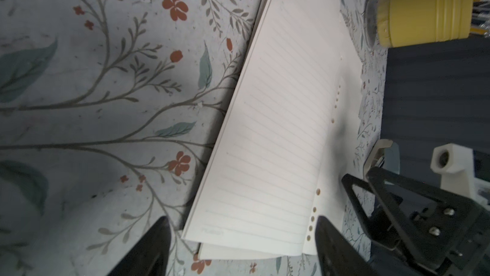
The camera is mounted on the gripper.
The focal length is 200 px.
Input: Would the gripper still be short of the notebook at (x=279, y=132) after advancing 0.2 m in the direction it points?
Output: no
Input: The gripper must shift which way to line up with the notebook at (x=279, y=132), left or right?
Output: right
